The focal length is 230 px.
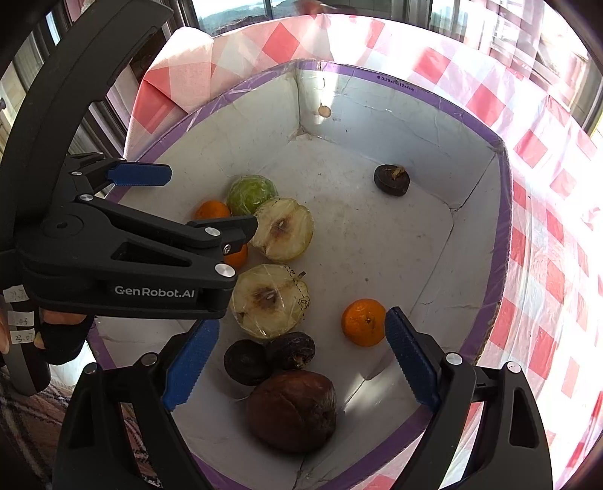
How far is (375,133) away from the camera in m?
0.239

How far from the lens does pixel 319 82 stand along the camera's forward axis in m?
0.221

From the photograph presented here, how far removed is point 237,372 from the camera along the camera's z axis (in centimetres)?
16.1

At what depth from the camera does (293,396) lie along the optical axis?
0.126 m

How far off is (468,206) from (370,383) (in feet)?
0.642

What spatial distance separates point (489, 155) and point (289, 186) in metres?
0.222

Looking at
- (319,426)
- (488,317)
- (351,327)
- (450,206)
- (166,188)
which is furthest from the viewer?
(450,206)

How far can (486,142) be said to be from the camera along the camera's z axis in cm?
14.3

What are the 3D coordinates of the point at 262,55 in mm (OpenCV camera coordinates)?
(-51, -249, 216)

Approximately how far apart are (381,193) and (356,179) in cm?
3.4

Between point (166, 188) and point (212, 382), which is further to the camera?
point (166, 188)

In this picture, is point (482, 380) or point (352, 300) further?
point (352, 300)

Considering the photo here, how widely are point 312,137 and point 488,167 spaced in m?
0.230

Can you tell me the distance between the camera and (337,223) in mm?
241

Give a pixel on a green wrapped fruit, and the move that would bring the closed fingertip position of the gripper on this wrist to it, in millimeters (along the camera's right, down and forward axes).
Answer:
(251,196), offset (-53, -92, 99)

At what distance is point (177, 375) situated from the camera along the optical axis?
0.066 meters

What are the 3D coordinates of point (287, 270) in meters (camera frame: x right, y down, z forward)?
(-0.012, 0.016, 0.190)

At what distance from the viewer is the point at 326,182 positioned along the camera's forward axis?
26.5cm

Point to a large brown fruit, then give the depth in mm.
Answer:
(292, 409), 119 mm
